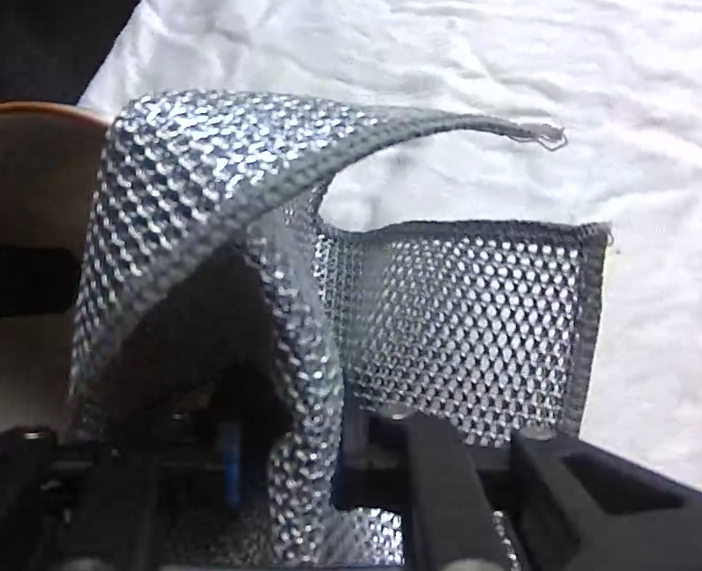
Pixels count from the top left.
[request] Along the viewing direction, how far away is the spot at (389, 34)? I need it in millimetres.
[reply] I'd say 233 mm.
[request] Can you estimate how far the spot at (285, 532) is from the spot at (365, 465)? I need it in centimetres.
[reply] Close to 2 cm.
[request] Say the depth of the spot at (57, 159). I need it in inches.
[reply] 5 in.
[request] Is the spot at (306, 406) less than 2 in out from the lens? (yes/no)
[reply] no
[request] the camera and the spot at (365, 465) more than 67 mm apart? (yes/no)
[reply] yes
